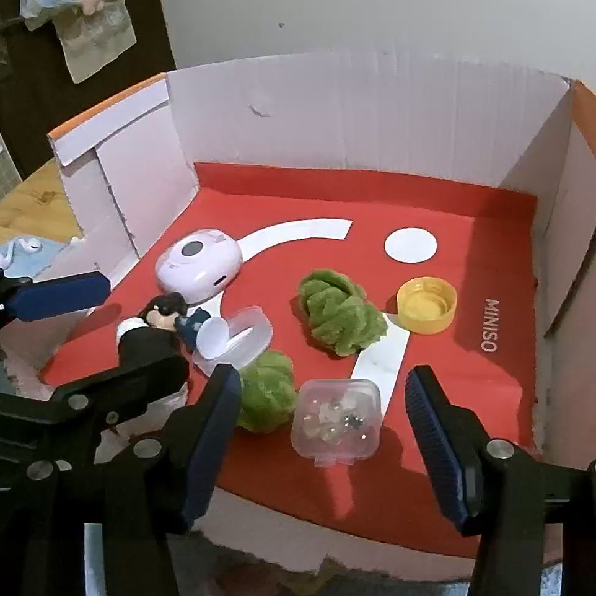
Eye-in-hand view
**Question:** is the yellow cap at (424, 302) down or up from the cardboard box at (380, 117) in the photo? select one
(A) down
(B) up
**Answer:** A

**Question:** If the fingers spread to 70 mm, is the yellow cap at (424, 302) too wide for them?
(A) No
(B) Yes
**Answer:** A

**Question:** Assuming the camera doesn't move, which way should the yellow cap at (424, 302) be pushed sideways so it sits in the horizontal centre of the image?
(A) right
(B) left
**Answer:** B

